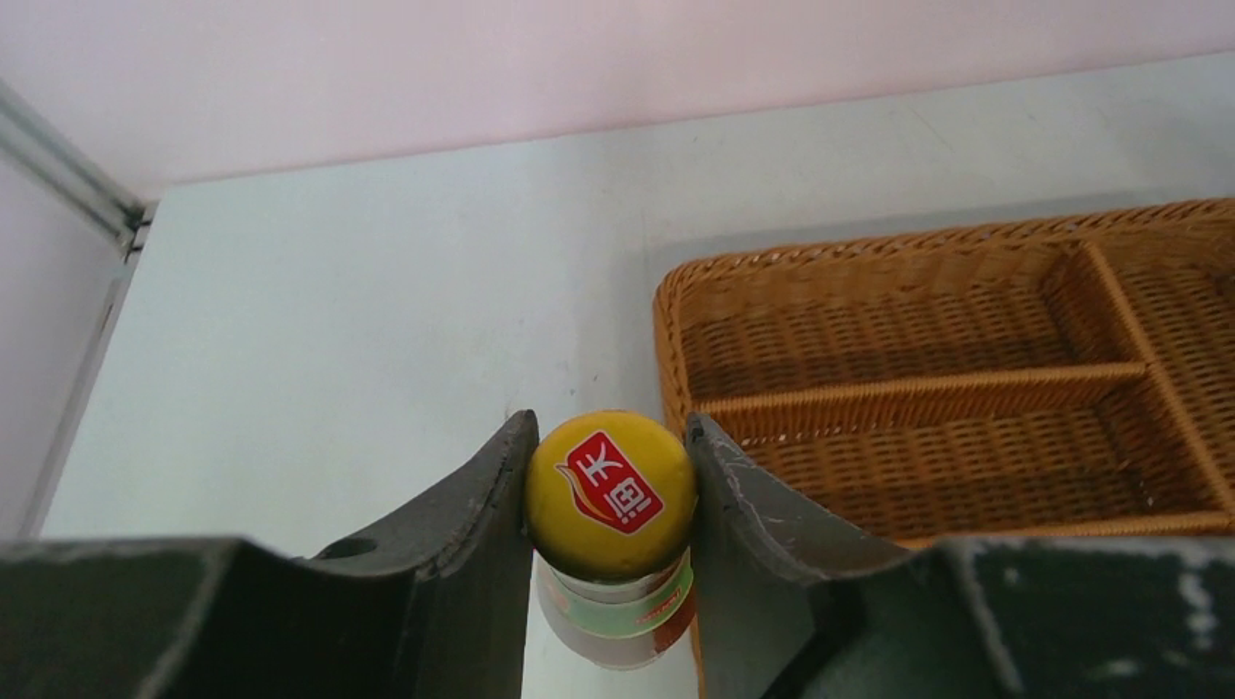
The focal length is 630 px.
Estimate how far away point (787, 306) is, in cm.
43.2
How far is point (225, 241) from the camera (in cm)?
53.0
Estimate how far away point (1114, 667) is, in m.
0.030
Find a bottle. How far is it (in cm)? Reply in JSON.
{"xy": [610, 474], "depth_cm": 11.4}
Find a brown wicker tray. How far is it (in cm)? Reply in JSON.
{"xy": [970, 377], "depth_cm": 34.9}
